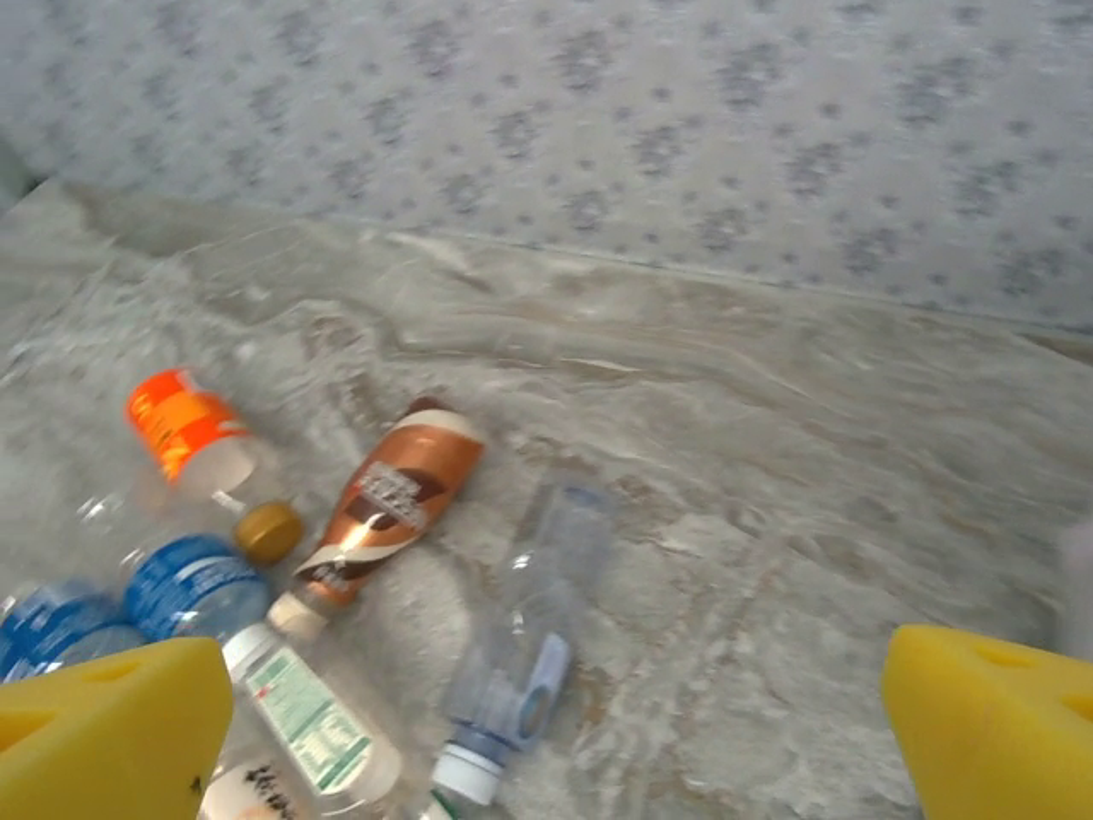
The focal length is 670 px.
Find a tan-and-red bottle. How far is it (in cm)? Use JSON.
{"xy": [419, 465], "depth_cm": 40.8}
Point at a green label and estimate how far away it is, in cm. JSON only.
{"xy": [328, 743], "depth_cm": 31.6}
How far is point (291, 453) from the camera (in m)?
0.488
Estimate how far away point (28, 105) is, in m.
0.673
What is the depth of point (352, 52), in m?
0.519
